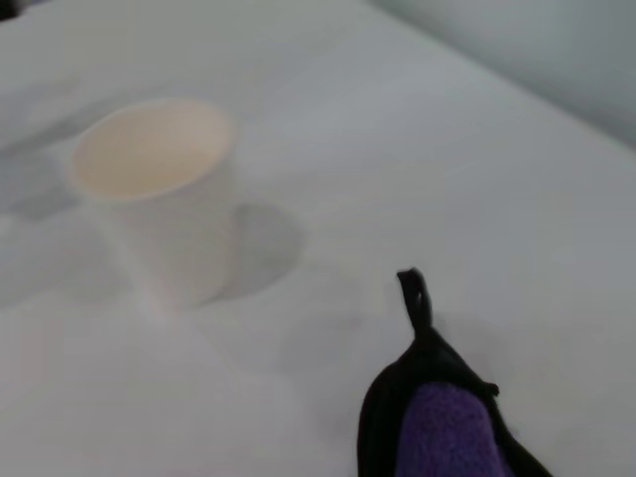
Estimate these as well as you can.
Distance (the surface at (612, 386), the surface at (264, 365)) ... 0.146 meters
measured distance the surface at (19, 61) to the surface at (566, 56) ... 0.406 meters
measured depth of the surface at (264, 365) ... 0.266 meters
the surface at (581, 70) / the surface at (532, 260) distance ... 0.169 meters
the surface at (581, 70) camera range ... 0.397 meters
